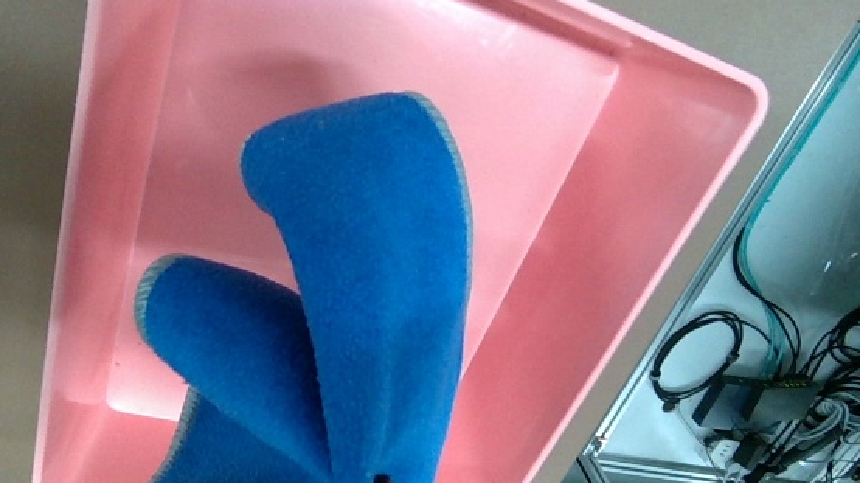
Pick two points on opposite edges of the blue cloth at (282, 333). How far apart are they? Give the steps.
Real size: about 9.6 cm
Opposite edges: (138, 324), (461, 346)
Size in the image = sqrt((461 - 138)^2 + (346 - 324)^2) = 324 px
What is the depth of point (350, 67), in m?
0.29
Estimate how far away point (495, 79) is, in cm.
30.7
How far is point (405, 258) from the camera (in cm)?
16.5
